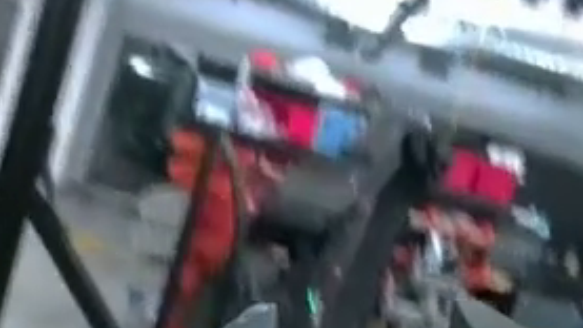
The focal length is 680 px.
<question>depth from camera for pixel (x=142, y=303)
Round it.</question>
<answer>The depth of pixel (x=142, y=303) is 3.0 m.</answer>
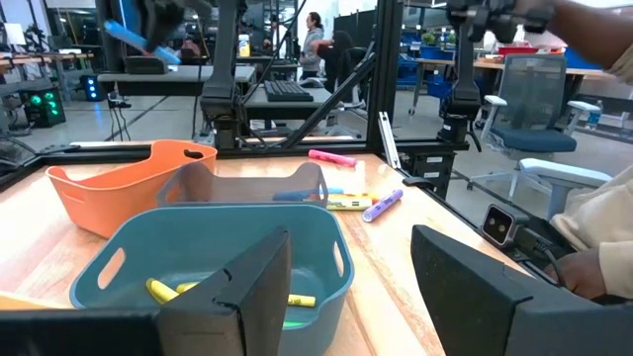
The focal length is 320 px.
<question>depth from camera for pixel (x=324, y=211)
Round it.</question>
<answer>The depth of pixel (x=324, y=211) is 0.3 m.</answer>
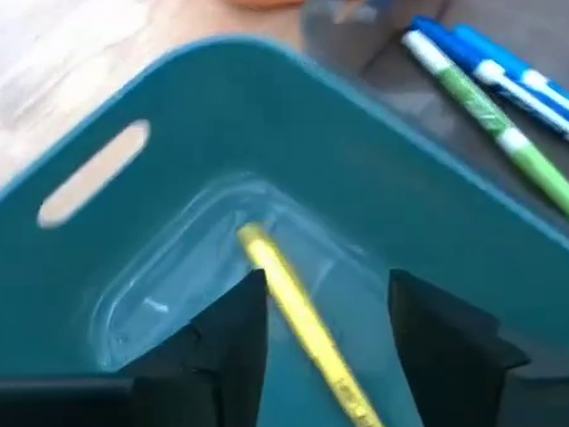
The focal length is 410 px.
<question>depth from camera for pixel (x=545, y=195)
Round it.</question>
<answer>The depth of pixel (x=545, y=195) is 0.2 m.</answer>
